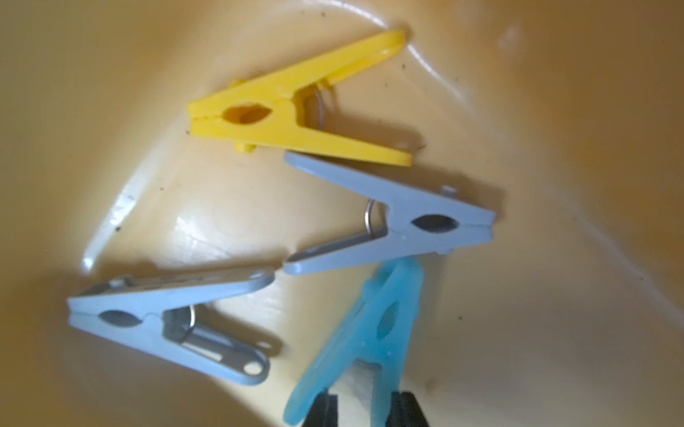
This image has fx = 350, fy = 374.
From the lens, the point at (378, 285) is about 9.8 cm away.
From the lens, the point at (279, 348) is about 10.8 cm away.
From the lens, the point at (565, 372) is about 10.5 cm away.
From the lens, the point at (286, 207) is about 10.2 cm away.
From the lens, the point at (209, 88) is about 9.8 cm away.
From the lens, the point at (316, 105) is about 9.7 cm away.
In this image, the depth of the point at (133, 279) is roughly 10.5 cm.
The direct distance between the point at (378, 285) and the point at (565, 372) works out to 6.5 cm.
